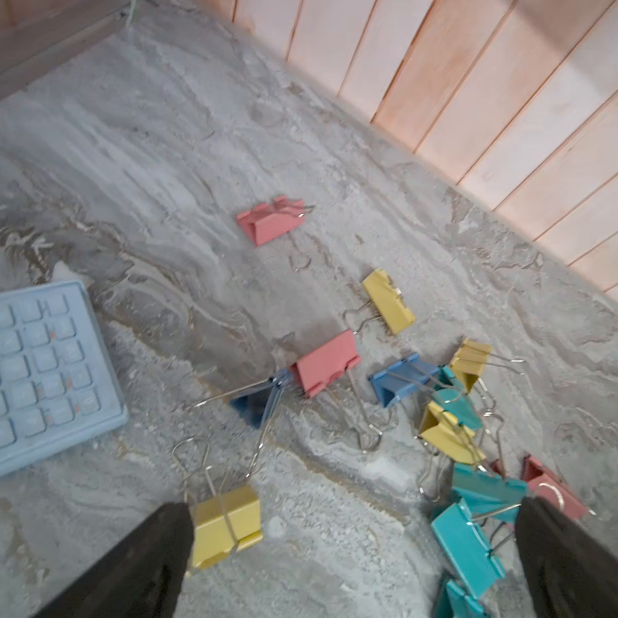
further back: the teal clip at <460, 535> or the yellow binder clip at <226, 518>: the teal clip
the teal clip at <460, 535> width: 27 mm
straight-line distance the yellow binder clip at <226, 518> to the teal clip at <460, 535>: 146 mm
